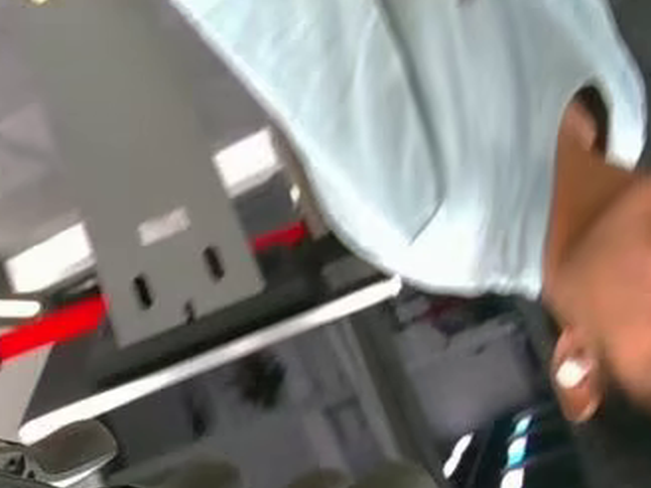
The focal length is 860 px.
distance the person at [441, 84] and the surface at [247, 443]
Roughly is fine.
roughly 3.38 m
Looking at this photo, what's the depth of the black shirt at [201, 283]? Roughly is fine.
This image doesn't seem to have a black shirt in it.
